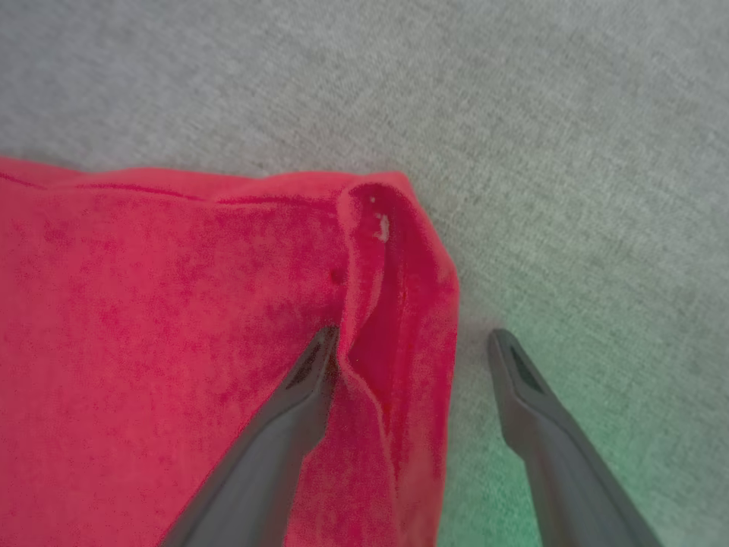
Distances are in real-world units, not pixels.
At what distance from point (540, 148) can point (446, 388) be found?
2.78 inches

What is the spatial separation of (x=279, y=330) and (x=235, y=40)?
8.1 cm

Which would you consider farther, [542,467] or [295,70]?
[295,70]

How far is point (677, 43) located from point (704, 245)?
64 millimetres

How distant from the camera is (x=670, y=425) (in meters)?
0.09

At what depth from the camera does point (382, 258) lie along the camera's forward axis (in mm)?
101

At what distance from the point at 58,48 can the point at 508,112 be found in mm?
128

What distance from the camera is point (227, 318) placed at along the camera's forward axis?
103mm

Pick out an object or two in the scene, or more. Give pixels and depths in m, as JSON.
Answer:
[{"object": "garment", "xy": [112, 303], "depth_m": 0.109}]

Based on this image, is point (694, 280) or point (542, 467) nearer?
point (542, 467)

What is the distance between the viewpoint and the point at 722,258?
9.5 centimetres

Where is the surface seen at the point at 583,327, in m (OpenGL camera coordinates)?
(0.059, -0.015, -0.095)

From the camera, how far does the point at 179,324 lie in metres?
0.11

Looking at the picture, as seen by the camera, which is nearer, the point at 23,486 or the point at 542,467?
the point at 542,467

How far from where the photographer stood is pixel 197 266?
0.11m

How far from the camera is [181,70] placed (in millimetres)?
107

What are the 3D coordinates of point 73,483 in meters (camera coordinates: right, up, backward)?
(-0.080, -0.058, -0.109)

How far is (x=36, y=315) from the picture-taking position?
0.11 m
